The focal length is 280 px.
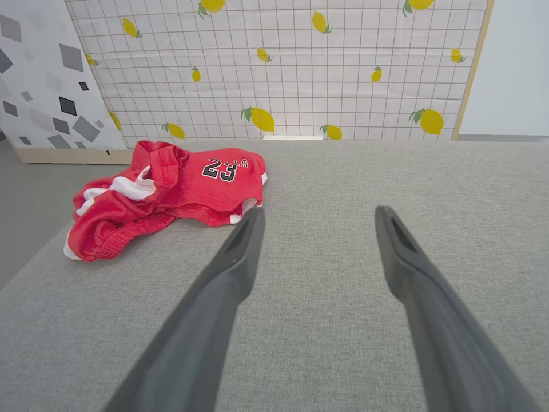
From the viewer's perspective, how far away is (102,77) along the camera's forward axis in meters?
0.99

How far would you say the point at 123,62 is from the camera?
939 millimetres

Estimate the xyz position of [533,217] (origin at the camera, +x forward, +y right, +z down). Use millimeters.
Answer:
(270, 284, 14)

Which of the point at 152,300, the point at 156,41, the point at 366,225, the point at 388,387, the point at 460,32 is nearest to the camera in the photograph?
the point at 388,387

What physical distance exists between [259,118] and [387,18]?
49.6cm

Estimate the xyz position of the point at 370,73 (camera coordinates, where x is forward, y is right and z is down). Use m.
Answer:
(0.818, 0.296, -0.412)

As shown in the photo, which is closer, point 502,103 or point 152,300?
point 152,300

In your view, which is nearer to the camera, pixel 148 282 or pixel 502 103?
pixel 148 282

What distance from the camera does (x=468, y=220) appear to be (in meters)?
0.28

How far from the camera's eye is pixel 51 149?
1.23 m

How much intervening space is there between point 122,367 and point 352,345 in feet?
0.57

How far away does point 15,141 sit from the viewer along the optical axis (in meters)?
1.23

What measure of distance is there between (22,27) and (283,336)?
4.160 feet

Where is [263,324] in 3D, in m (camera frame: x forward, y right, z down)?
(0.229, -0.009, 0.095)

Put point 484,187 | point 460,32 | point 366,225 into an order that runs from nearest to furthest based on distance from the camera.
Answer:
point 366,225, point 484,187, point 460,32

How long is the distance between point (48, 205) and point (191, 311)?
1.25m

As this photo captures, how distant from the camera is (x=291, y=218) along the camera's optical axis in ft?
1.03

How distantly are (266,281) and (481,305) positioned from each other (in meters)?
0.18

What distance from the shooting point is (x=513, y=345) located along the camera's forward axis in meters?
0.19

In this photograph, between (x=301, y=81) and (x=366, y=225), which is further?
(x=301, y=81)

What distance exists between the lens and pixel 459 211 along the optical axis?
291 millimetres

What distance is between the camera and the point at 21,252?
88.4 centimetres

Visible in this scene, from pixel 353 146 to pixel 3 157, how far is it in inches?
68.08
